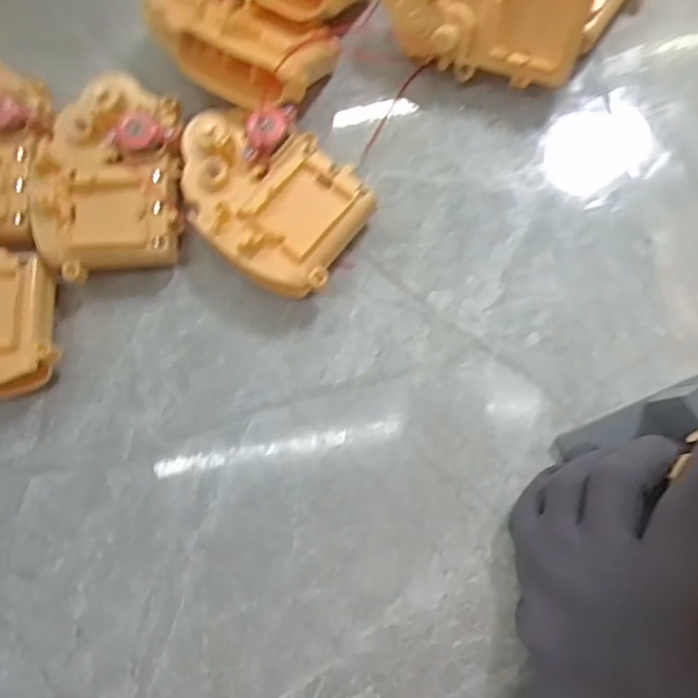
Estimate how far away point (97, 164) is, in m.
0.30
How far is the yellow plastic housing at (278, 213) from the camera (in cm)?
30.4
